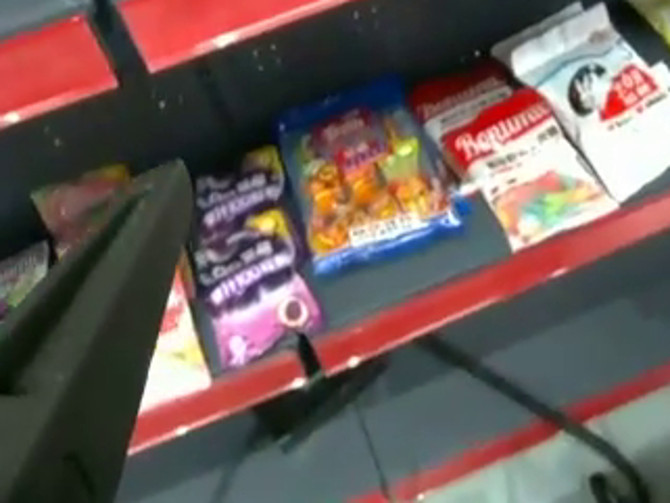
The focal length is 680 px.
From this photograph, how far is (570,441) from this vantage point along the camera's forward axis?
1009 millimetres

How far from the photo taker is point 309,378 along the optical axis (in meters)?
0.696

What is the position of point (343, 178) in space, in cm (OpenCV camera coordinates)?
(1.1, -7.8, 73.3)

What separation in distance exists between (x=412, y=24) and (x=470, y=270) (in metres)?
0.304

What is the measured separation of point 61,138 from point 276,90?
0.787ft

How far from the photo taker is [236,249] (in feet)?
2.430

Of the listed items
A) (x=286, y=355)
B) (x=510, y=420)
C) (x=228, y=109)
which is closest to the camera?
(x=286, y=355)

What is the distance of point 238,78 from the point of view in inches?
30.15

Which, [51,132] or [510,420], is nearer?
[51,132]

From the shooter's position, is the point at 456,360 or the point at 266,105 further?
the point at 456,360

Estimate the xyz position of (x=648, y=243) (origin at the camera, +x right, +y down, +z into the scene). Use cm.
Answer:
(50.8, -1.1, 104.9)

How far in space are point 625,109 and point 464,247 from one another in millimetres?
235

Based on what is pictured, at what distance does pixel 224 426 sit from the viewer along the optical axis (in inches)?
41.85

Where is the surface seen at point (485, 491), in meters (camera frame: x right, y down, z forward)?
(0.227, 0.360, 1.008)

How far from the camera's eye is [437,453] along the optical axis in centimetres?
98.4

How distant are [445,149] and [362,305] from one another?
7.65 inches

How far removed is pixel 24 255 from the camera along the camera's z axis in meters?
0.820

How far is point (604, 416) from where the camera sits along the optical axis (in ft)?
3.308

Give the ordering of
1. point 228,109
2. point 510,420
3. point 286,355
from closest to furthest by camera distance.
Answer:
1. point 286,355
2. point 228,109
3. point 510,420

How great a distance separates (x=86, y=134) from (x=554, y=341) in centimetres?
70.7

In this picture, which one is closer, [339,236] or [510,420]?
[339,236]

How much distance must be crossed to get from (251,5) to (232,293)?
390mm

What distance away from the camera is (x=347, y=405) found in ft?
3.407
